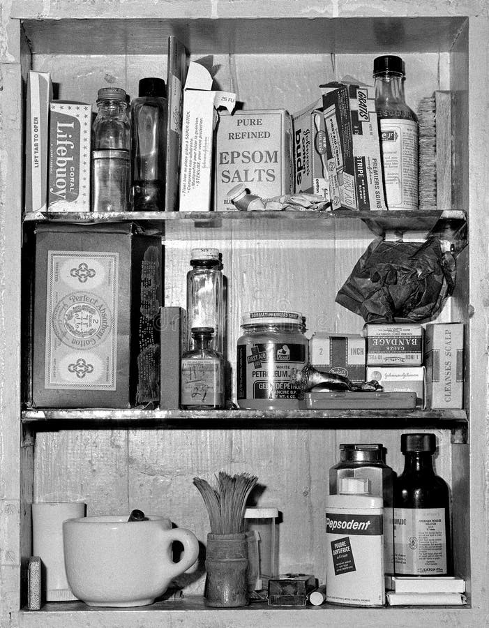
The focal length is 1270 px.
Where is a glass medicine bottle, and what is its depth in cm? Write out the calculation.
Location: (395, 134)
Endpoints: (387, 54), (404, 208)
Span in pixels = √((404 - 387)² + (208 - 54)²) = 155 px
Physical span ≈ 14.3 cm
Depth = focal length × physical span / span in pixels = 1270 × 14.3 / 155 = 117.2 cm
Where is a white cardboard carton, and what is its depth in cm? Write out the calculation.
Location: (199, 137)
Endpoints: (193, 211), (204, 68)
Span in pixels = √((204 - 193)² + (211 - 68)²) = 143 px
Physical span ≈ 13.1 cm
Depth = focal length × physical span / span in pixels = 1270 × 13.1 / 143 = 116.3 cm
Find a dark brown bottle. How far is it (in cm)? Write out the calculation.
Location: (421, 512)
Endpoints: (417, 434), (424, 575)
Span in pixels = √((424 - 417)² + (575 - 434)²) = 141 px
Physical span ≈ 12.7 cm
Depth = focal length × physical span / span in pixels = 1270 × 12.7 / 141 = 114.4 cm
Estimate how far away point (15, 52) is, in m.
1.141
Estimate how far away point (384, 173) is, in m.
1.174
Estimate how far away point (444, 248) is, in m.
1.206
